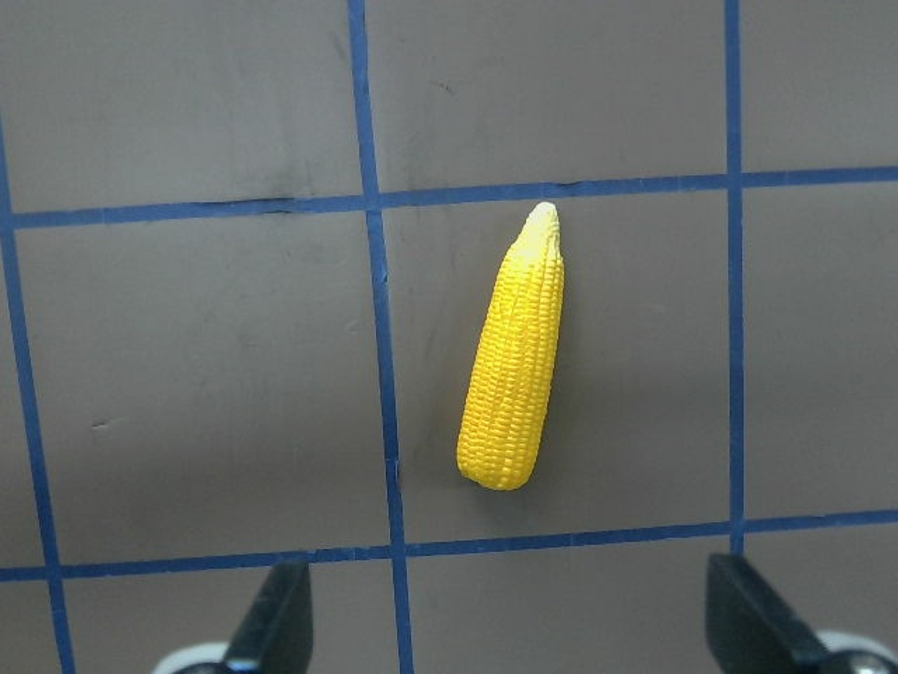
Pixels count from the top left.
[INFO] the corn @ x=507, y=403 left/right from fingers (cm): right: 2.0
[INFO] the corn forward offset from the fingertips along the approach axis (cm): 23.4
